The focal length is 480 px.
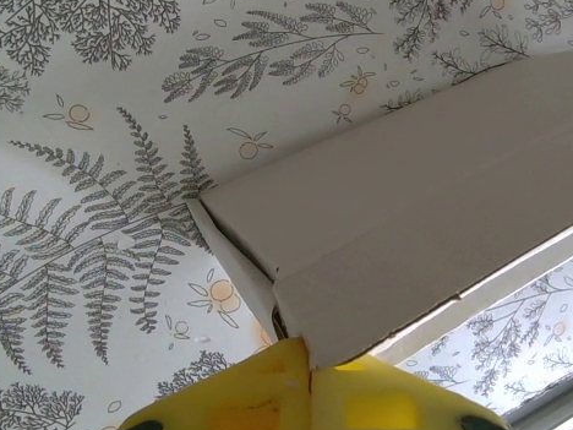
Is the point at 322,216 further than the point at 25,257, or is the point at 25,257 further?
the point at 25,257

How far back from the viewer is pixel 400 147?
0.182 metres

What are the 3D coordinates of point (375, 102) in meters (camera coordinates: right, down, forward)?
(0.045, -0.057, 0.237)

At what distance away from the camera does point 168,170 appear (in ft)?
0.698

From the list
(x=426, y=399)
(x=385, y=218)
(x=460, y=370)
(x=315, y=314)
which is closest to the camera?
(x=426, y=399)

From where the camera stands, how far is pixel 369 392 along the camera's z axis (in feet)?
0.236

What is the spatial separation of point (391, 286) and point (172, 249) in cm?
14.0

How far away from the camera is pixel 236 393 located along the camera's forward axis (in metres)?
0.073

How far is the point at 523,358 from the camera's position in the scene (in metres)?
0.292

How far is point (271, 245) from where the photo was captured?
13.4 centimetres

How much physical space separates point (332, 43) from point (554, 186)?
0.464 feet

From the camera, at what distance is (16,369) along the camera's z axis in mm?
207

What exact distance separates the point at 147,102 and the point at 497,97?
15.1 centimetres

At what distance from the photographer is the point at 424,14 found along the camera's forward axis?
23.8 centimetres

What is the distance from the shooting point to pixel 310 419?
0.065 m

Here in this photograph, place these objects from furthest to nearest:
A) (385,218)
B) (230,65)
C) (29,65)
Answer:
(230,65) > (29,65) > (385,218)

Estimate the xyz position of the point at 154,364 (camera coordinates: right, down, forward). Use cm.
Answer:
(-6.0, 6.8, 22.4)

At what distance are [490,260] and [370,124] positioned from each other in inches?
5.65

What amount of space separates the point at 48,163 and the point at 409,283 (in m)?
0.163

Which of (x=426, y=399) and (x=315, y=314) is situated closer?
(x=426, y=399)

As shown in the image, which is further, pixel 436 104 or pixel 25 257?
pixel 436 104

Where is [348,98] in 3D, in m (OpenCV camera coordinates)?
(0.031, -0.057, 0.232)

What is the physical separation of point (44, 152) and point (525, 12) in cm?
25.6
